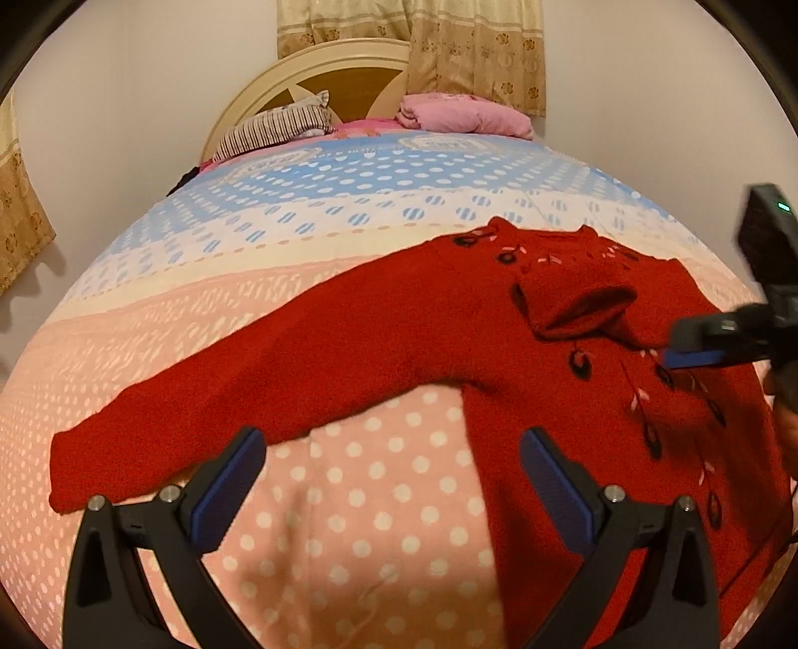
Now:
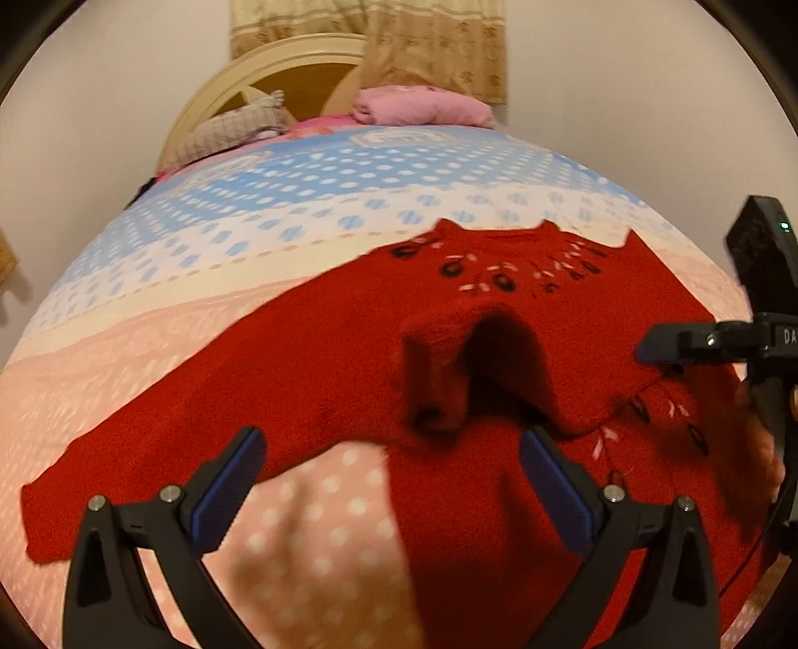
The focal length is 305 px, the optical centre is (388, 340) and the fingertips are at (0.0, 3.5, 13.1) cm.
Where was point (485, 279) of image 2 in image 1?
[534, 268]
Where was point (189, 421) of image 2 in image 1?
[259, 373]
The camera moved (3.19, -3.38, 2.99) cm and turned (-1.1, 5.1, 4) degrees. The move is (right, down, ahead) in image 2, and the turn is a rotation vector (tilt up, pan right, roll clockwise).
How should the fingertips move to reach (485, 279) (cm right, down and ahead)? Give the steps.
Same point in image 1: (534, 268)
Lens distortion: too large to triangulate
Estimated depth ≈ 26.4 cm
Right of the camera ≈ 8.8 cm
Down from the camera ≈ -5.6 cm
Offset = (right, down, depth) - fingertips = (8.8, -5.6, 26.4) - (0.0, 3.5, 13.1) = (8.8, -9.1, 13.3) cm
Between the fingers? no
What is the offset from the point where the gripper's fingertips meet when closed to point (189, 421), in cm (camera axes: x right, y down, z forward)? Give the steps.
Same point in image 1: (259, 373)
Lens distortion: too large to triangulate
Estimated depth ≈ 17.4 cm
Right of the camera ≈ -13.9 cm
Down from the camera ≈ 5.6 cm
Offset = (right, down, depth) - fingertips = (-13.9, 5.6, 17.4) - (0.0, 3.5, 13.1) = (-13.9, 2.1, 4.3) cm
Between the fingers? no
